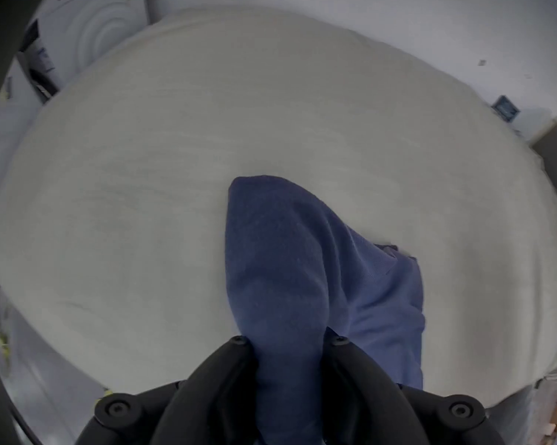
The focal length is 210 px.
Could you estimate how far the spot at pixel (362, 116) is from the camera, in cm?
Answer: The camera is 30.4 centimetres from the spot at pixel (362, 116).
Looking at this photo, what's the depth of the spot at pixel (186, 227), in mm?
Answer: I'd say 209 millimetres.
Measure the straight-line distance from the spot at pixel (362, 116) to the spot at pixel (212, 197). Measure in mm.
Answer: That's roughly 271 millimetres.
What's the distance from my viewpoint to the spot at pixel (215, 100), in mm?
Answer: Somewhere near 283 millimetres.
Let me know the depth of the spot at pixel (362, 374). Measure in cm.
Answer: Depth: 5.8 centimetres.
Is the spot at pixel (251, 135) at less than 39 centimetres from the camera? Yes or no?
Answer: Yes.
